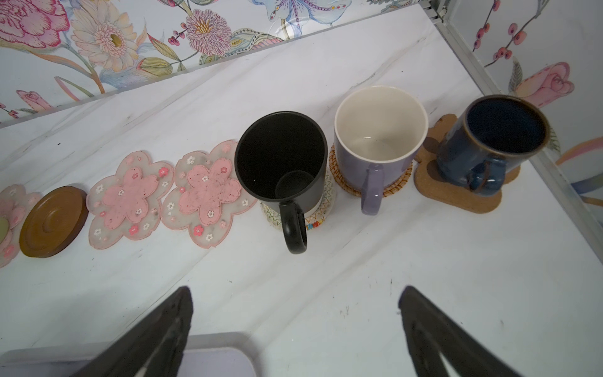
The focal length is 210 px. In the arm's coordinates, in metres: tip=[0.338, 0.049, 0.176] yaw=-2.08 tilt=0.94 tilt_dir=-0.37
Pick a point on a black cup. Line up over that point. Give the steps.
Black cup: at (280, 156)
Where the gripper would land: (318, 292)
Gap right in the image ≈ -0.035 m
Gap up in the image ≈ 0.140 m
Image right, in the arm's axes = (cos(yaw), sin(yaw)) = (cos(-2.08), sin(-2.08)) = (-0.487, -0.873)
Image up, in the arm's axes = (-sin(yaw), cos(yaw)) = (0.873, -0.487)
Move = gap right · image right + gap up · image up = -0.035 · (-0.487, -0.873) + 0.140 · (0.873, -0.487) = (0.139, -0.038) m
New position = tip + move = (0.338, 0.049) + (0.139, -0.038) = (0.477, 0.011) m
Distance to move = √(0.139² + (-0.038)²) = 0.144 m
Lined up before the move (within 0.02 m)? 0.144 ≥ 0.02, so no
